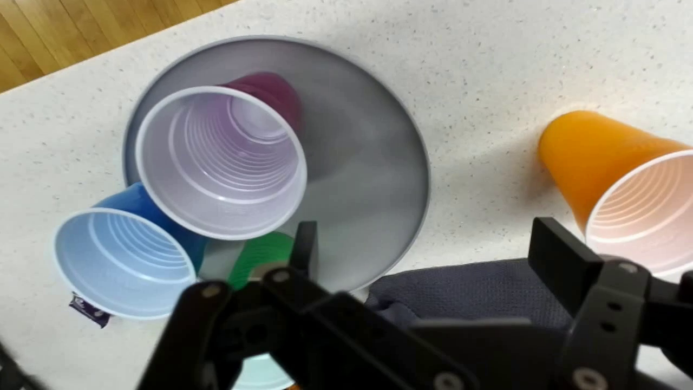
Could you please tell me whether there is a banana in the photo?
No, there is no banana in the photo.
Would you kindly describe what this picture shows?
The picture shows colourful cups lying on and around a round grey plate on a speckled white counter, with a dark cloth nearby and a black gripper in the foreground.
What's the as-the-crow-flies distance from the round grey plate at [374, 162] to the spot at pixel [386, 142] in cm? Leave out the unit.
2.1
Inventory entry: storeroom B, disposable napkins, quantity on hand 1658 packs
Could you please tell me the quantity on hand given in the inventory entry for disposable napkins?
1658 packs
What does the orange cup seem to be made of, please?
The orange cup seems to be made of plastic.
